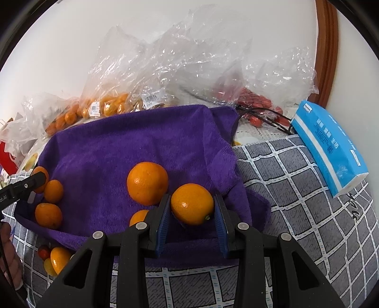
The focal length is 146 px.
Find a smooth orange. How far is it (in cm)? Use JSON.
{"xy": [192, 206], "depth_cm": 10.0}
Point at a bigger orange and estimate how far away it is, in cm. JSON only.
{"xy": [147, 183], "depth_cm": 12.2}
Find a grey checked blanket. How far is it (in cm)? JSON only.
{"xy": [296, 189], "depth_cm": 14.3}
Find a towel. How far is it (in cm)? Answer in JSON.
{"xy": [142, 142], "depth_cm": 21.2}
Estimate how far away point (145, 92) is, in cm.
24.9
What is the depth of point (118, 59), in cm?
24.1
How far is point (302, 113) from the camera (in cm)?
18.0
